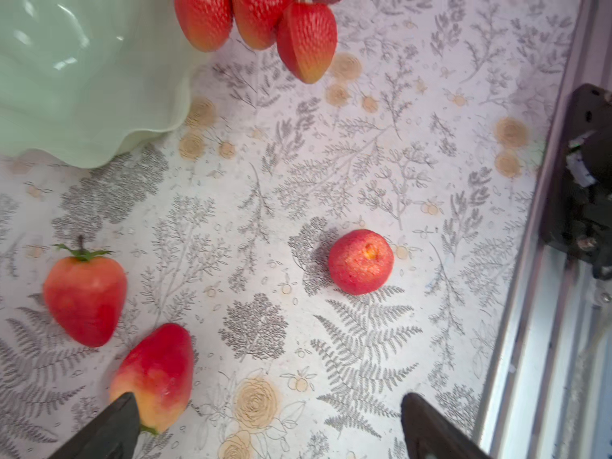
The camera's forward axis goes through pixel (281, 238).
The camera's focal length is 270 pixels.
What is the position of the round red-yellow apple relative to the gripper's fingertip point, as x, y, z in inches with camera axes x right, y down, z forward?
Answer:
(2.9, -1.9, 5.0)
